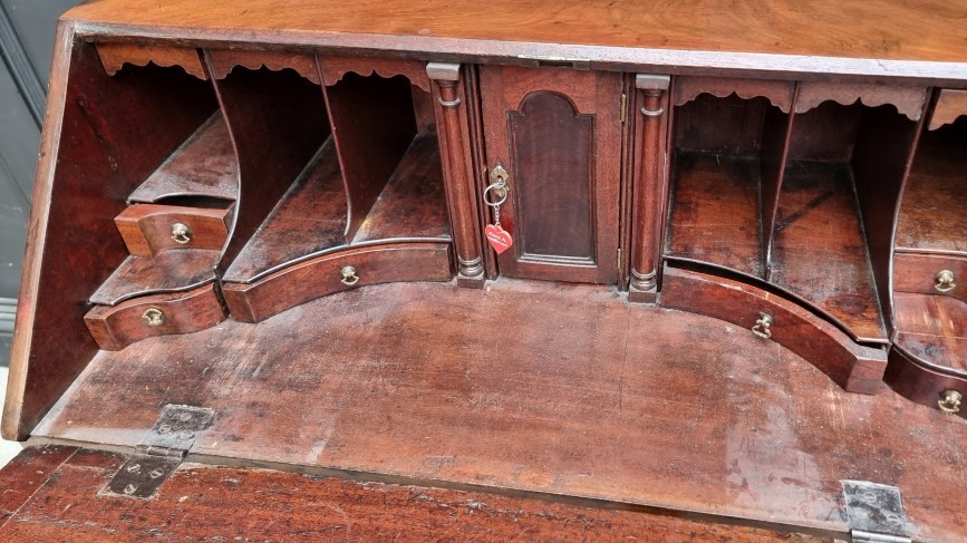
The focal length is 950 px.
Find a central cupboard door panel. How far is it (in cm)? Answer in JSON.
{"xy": [555, 170], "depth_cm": 90.4}
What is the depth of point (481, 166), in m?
0.904
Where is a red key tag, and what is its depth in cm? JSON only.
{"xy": [495, 203], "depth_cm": 92.6}
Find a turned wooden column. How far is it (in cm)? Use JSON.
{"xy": [650, 187], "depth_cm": 88.6}
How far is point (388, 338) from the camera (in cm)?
94.4
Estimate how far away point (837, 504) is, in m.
0.795
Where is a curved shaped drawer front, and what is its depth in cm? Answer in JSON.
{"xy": [338, 277], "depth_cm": 98.4}
